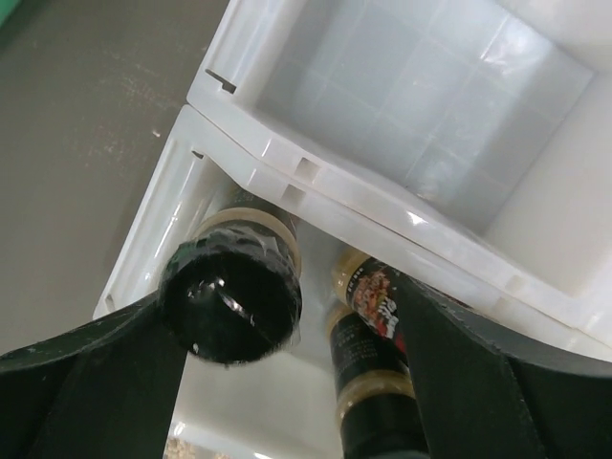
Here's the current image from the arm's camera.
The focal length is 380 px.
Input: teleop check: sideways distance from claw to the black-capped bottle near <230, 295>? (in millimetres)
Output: Left 17 millimetres
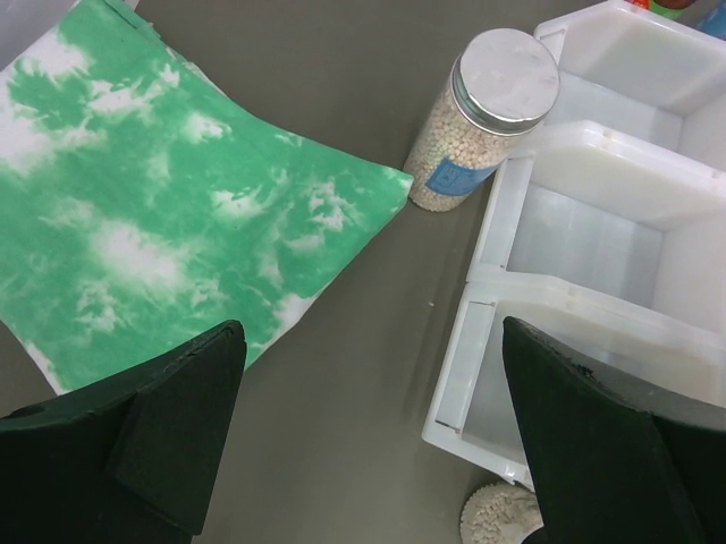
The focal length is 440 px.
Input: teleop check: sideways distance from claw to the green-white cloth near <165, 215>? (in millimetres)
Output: Left 148 millimetres
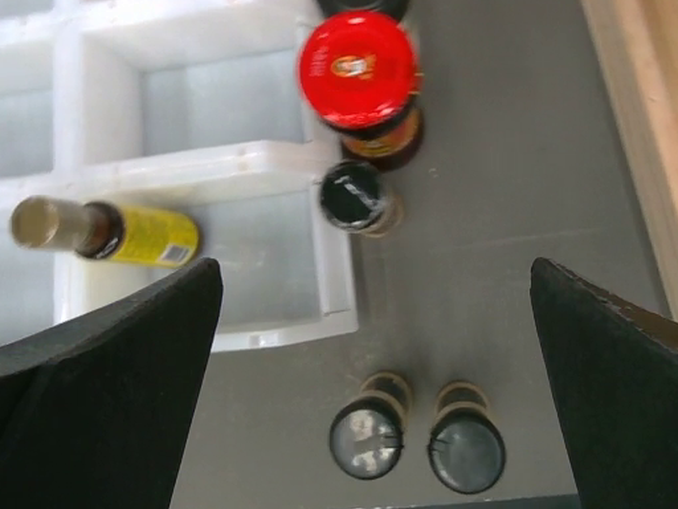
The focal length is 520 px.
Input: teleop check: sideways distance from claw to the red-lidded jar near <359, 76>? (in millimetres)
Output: Left 11 millimetres
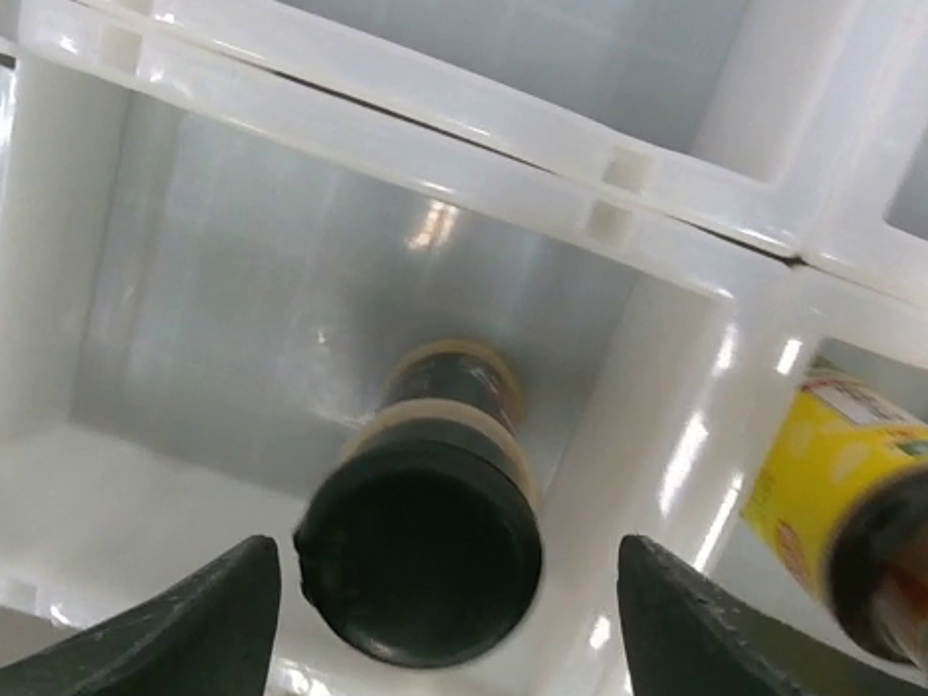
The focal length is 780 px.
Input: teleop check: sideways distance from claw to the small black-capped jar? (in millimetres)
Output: Left 4 millimetres
